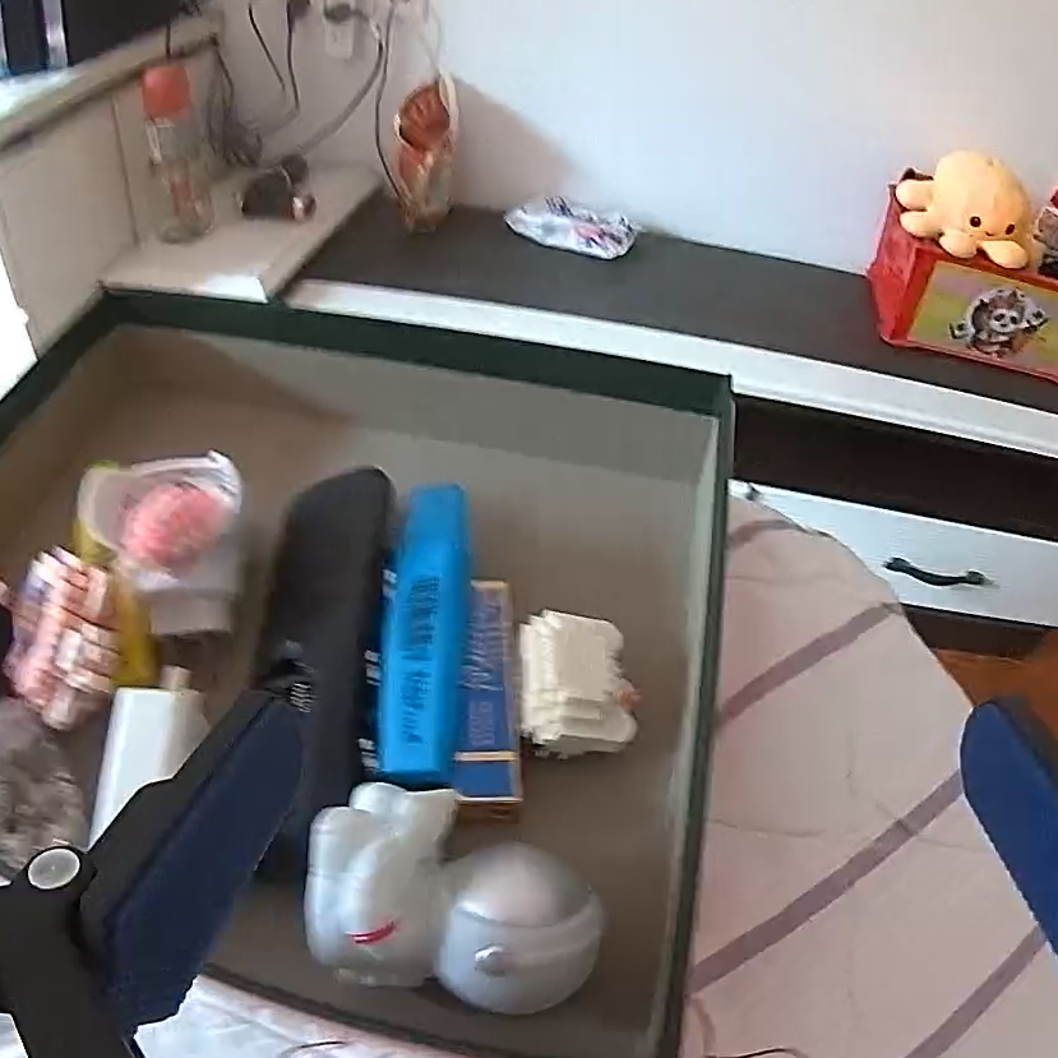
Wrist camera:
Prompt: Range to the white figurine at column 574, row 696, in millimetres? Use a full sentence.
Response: The z-distance from the camera to the white figurine at column 574, row 696 is 213mm.

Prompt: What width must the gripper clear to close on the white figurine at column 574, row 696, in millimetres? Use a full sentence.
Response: Width-wise, the white figurine at column 574, row 696 comes in at 32mm.

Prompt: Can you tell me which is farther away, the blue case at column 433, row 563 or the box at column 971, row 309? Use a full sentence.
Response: Comparing the blue case at column 433, row 563 with the box at column 971, row 309, the object at greater depth is the box.

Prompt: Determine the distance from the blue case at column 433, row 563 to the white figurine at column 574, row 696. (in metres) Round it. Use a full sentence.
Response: The direct distance between the blue case at column 433, row 563 and the white figurine at column 574, row 696 works out to 0.06m.

